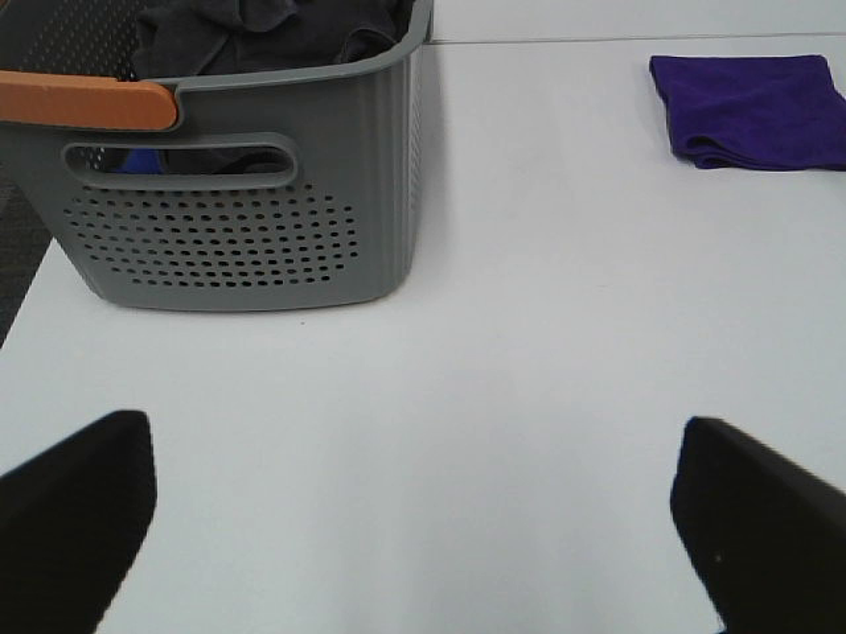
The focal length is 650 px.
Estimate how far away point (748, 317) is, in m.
0.433
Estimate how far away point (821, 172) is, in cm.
52.0
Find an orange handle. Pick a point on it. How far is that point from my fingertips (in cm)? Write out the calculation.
Where the fingertips would meet: at (420, 459), depth ≈ 12.1 cm
Orange handle: at (86, 101), depth ≈ 30.7 cm
Forward = object depth - fingertip depth = 30.7 - 12.1 = 18.6 cm
Right of the fingertips ≈ -15.5 cm
Down from the fingertips ≈ -11.9 cm
Straight-line distance = √(forward² + right² + down²) = √(18.6² + (-15.5)² + (-11.9)²) = 27.0 cm
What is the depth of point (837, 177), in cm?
51.5
